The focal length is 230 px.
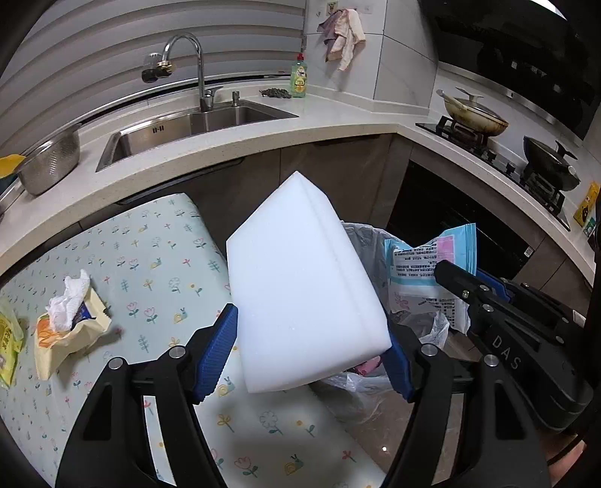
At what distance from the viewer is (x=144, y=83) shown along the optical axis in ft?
1.950

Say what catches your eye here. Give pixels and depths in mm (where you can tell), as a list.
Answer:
- green-yellow packet [9,345]
- bin [364,240]: 370 mm
- thick white foam block [301,282]: 112 mm
- flower-print table [150,270]: 267 mm
- crumpled white tissue [71,315]
- colander [49,165]

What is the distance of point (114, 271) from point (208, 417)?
24.7 cm

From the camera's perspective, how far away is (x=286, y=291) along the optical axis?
115mm

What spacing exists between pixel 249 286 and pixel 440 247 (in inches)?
5.53

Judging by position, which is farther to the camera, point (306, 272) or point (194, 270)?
point (194, 270)

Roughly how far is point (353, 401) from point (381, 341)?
171 millimetres

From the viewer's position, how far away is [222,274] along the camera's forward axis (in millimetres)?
274

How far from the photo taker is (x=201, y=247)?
11.96 inches

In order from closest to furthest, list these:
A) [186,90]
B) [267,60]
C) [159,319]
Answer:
[159,319], [186,90], [267,60]

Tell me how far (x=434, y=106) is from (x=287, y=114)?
0.992 meters

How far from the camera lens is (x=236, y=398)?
172 millimetres

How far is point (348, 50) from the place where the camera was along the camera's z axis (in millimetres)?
682

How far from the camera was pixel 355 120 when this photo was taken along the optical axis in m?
0.644

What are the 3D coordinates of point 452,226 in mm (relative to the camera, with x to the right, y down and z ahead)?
(569, -66, 734)

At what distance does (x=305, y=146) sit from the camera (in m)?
0.575

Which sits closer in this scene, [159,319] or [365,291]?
[365,291]

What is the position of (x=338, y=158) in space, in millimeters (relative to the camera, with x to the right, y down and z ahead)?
(115, -266, 683)
